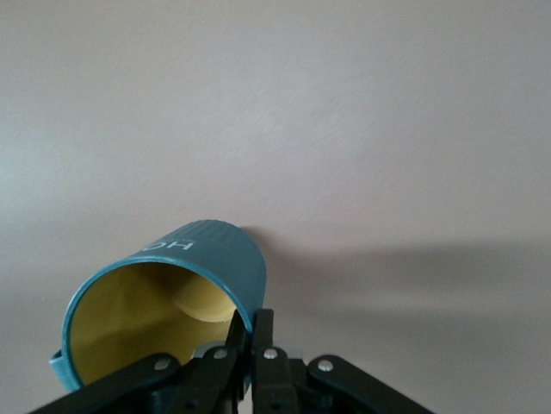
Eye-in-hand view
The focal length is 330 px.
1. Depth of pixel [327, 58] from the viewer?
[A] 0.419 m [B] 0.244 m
[B] 0.244 m
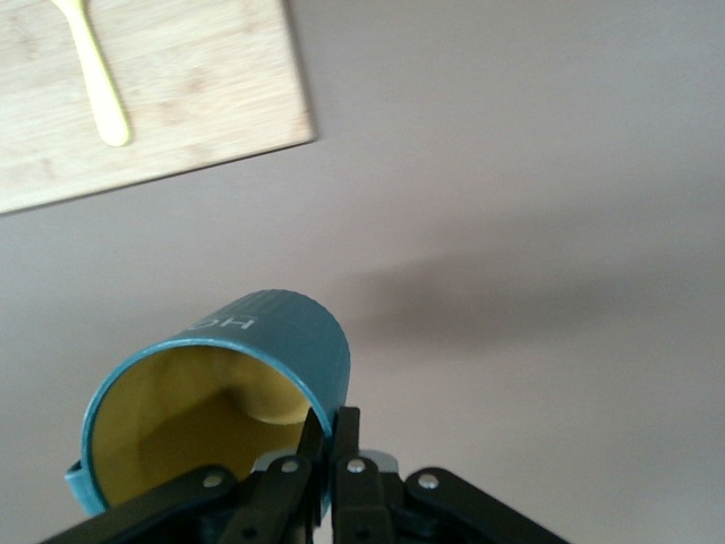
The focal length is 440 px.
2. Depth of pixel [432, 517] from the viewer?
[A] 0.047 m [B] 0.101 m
[B] 0.101 m
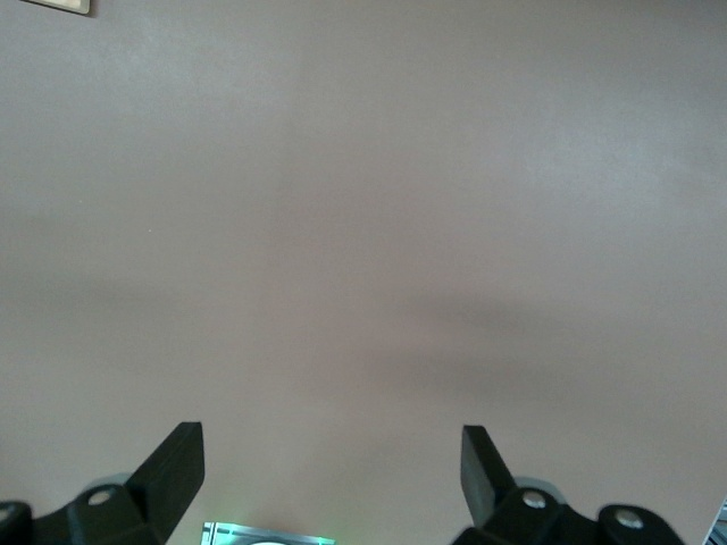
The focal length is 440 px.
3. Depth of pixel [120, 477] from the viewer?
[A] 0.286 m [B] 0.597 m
[B] 0.597 m
